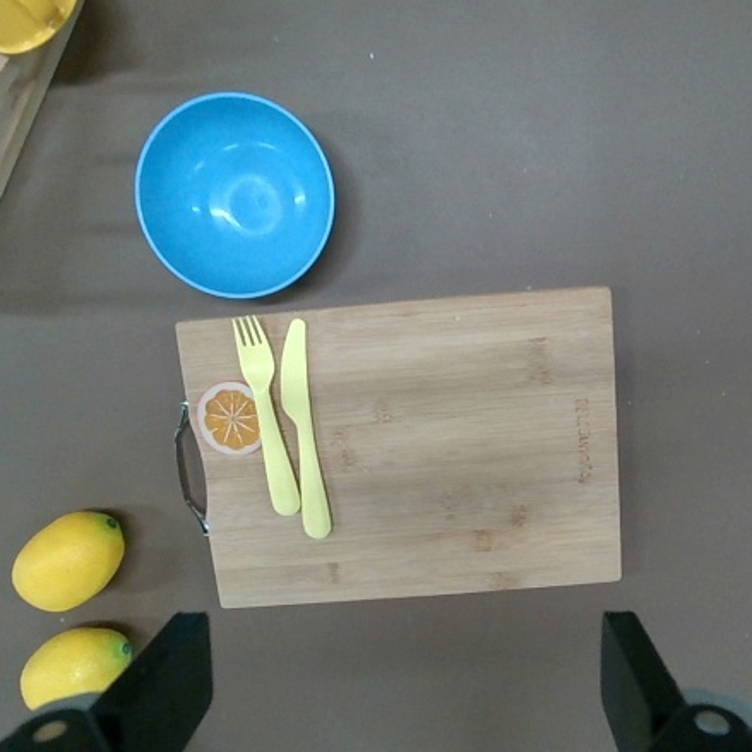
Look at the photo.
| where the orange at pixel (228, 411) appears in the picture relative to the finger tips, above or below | above |
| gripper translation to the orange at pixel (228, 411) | 15.9 cm left, 0.4 cm up and 34.6 cm forward |
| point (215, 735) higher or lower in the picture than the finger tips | lower |
